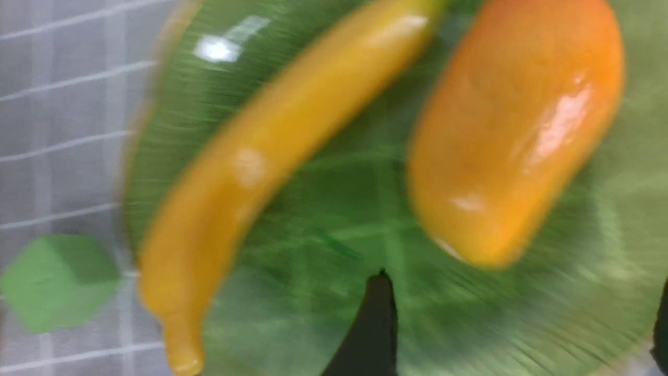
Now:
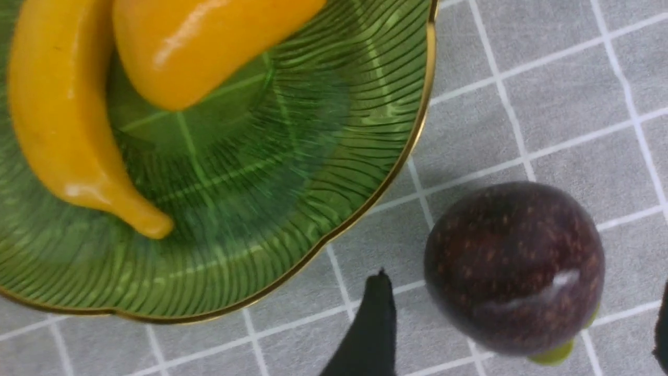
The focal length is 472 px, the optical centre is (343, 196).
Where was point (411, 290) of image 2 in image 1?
out of view
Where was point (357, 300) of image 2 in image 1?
out of view
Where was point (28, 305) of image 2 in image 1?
out of view
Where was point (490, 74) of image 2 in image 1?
out of view
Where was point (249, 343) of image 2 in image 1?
out of view
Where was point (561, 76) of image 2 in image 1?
out of view
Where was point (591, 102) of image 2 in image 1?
out of view
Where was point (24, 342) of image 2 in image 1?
out of view
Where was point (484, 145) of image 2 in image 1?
out of view
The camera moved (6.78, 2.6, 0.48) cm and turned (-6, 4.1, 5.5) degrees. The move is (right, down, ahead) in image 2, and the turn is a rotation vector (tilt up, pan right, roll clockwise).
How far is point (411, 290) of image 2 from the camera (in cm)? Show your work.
In image 1: out of view, so can't triangulate
Estimated depth: about 21.8 cm
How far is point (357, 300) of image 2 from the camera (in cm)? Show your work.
In image 1: out of view, so can't triangulate
Estimated depth: about 22.1 cm
